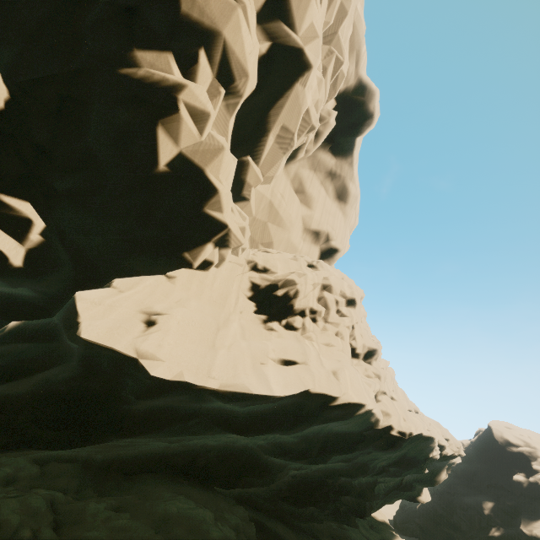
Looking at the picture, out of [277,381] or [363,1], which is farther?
[363,1]

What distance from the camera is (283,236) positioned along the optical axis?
2114 centimetres

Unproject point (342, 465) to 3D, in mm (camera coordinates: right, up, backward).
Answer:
(3868, -10473, -14477)

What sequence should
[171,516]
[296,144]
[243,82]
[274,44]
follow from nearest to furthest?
[171,516] → [243,82] → [274,44] → [296,144]

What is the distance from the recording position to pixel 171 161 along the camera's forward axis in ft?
32.0

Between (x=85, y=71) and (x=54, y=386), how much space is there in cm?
936

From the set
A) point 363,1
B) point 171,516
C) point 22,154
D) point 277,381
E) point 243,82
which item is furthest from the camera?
point 363,1

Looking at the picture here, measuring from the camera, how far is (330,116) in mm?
21203

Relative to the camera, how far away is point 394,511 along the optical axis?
7000 cm

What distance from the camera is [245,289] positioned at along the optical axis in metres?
12.6

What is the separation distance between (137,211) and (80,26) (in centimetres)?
569

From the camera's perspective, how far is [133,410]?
5.88m

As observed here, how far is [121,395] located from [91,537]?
616 cm

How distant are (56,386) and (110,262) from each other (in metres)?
6.36

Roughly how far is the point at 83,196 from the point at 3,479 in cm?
1083

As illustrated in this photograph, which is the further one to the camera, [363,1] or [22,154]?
[363,1]

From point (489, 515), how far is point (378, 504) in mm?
34176

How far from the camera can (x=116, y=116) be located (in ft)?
29.1

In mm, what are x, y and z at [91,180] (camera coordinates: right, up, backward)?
(-6181, 3112, -9352)

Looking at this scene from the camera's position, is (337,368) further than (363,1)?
No

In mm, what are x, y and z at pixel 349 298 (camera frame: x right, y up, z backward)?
(4107, -1456, -13906)

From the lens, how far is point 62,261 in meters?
9.16

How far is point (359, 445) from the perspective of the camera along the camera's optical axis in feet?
39.6
